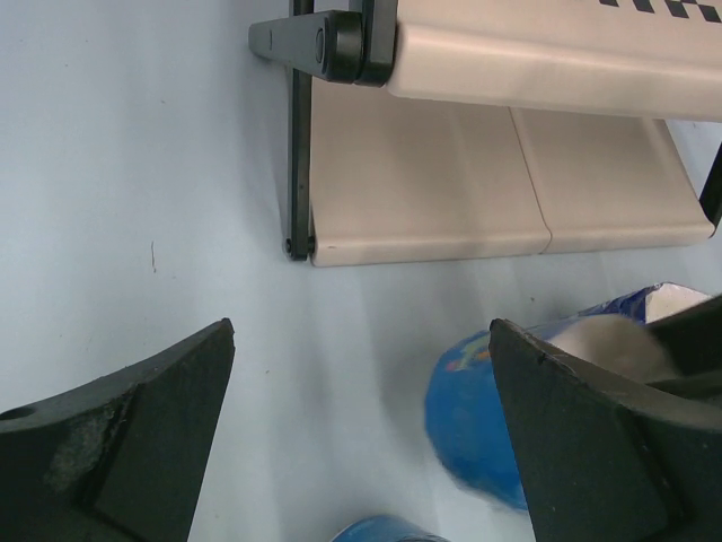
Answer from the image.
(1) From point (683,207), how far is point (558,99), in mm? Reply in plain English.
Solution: In the real scene, point (683,207) and point (558,99) are separated by 394 mm, point to point.
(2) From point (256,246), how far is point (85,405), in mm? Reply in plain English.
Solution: In the real scene, point (256,246) and point (85,405) are separated by 290 mm, point to point.
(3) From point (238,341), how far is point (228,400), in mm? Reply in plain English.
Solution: In the real scene, point (238,341) and point (228,400) are separated by 43 mm, point to point.
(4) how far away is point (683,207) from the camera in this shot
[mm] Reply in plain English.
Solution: Seen from the camera, point (683,207) lies at a depth of 492 mm.
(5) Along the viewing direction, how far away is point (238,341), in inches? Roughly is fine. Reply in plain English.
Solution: Along the camera's viewing axis, point (238,341) is 13 in out.
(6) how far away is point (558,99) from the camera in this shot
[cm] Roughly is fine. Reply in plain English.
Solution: The z-distance from the camera to point (558,99) is 20 cm.
